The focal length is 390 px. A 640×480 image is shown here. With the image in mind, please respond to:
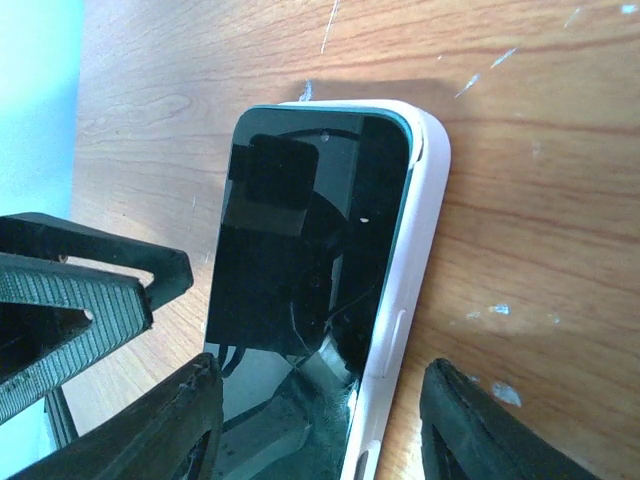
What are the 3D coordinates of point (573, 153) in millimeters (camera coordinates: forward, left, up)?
(76, -50, 17)

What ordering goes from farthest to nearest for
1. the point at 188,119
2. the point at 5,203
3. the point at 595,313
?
1. the point at 5,203
2. the point at 188,119
3. the point at 595,313

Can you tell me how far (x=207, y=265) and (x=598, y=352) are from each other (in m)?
0.16

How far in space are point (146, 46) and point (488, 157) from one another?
264 millimetres

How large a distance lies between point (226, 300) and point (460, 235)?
0.08 m

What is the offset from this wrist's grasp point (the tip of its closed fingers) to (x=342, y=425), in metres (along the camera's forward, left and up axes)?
(0.004, -0.004, -0.015)

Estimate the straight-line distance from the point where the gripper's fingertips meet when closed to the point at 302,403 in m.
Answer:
0.02

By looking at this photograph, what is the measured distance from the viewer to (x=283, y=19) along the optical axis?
0.488 ft

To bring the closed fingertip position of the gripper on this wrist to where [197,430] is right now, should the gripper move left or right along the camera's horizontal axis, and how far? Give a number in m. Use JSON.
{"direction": "left", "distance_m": 0.027}

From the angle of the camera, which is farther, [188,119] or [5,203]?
[5,203]

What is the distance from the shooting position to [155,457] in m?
0.06

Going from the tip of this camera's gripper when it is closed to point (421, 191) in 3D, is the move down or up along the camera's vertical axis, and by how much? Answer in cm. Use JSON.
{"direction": "up", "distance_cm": 4.3}

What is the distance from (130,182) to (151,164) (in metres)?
0.04

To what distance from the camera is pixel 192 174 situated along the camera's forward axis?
207mm

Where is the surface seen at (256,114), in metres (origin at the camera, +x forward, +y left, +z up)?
(0.125, 0.020, 0.040)

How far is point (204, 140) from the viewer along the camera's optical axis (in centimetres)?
19.6

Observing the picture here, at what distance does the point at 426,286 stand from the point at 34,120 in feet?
1.83

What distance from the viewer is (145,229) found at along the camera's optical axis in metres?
0.26

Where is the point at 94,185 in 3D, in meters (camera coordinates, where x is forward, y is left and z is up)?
(0.372, 0.216, 0.050)

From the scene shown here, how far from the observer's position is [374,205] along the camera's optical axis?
9.6 cm

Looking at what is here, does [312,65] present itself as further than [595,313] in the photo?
Yes

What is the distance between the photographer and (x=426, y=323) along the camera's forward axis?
0.328ft

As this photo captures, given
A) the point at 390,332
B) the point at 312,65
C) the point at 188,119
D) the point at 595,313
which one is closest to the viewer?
the point at 595,313

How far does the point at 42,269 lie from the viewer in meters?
0.11

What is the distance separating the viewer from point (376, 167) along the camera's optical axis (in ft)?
0.31

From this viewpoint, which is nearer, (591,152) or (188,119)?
(591,152)

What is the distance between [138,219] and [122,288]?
0.18 metres
